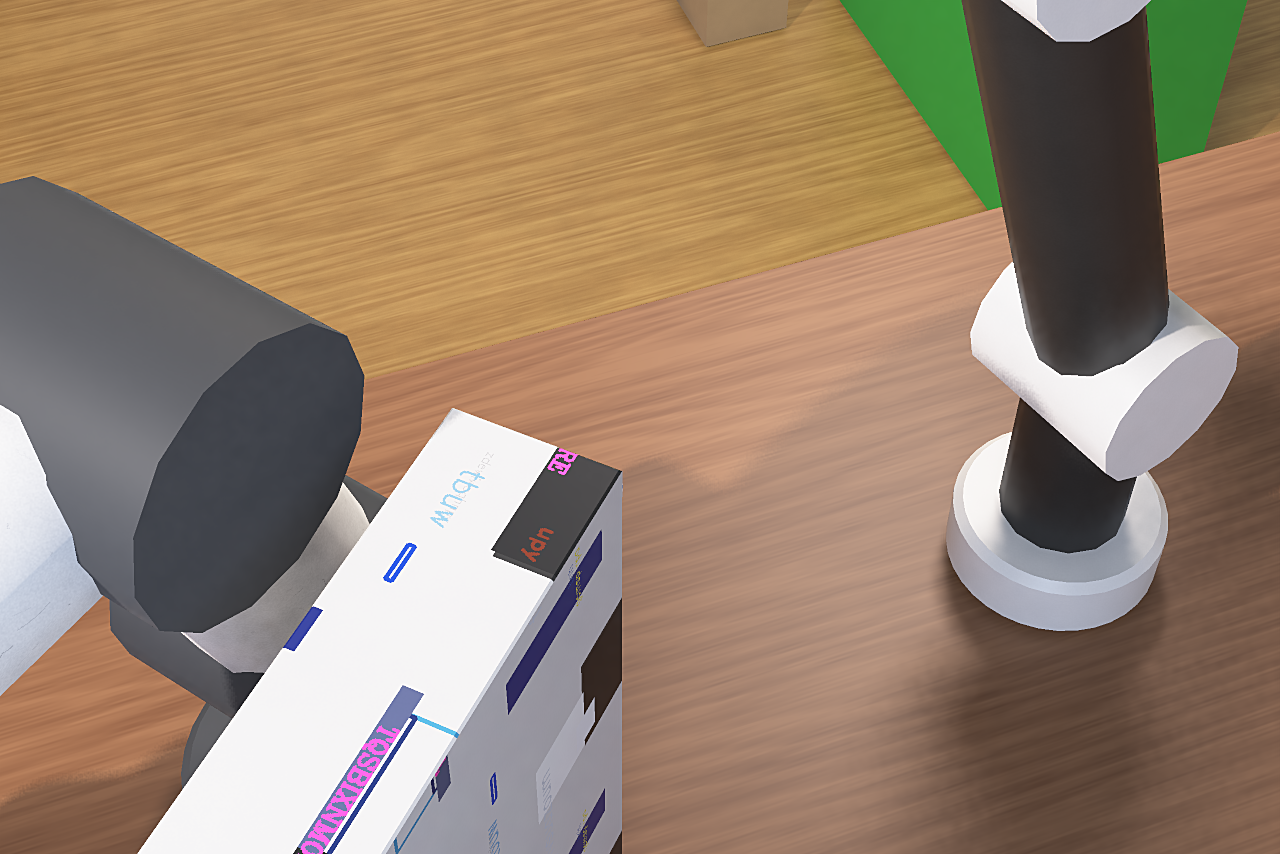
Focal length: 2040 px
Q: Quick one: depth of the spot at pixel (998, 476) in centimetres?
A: roughly 92.7 centimeters
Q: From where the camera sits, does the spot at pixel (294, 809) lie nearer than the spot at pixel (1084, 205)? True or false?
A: true
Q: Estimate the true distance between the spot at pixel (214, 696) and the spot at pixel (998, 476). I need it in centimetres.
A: roughly 37.9 centimeters
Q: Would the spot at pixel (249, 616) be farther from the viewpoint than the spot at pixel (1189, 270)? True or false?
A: false
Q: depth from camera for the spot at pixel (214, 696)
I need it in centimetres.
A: roughly 72.8 centimeters
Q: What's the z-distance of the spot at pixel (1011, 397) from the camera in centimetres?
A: roughly 100.5 centimeters
